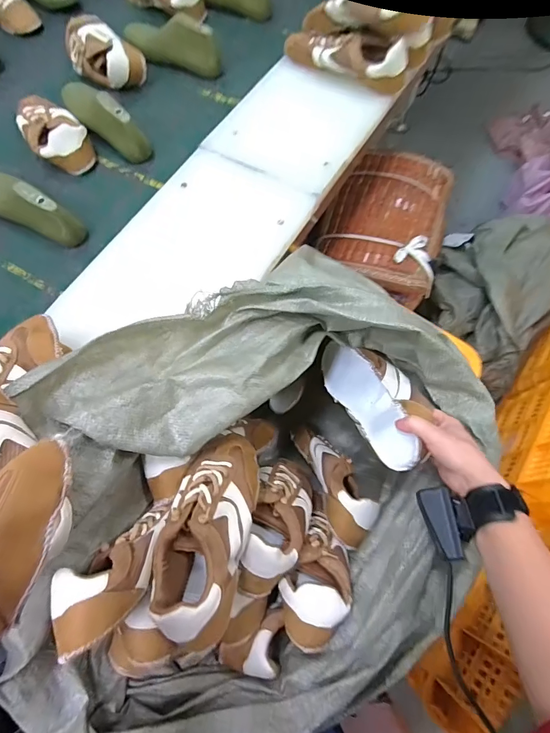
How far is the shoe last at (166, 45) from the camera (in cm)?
81.2
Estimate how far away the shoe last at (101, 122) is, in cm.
73.0
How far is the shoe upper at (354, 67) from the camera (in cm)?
71.2
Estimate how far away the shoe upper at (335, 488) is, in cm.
60.8
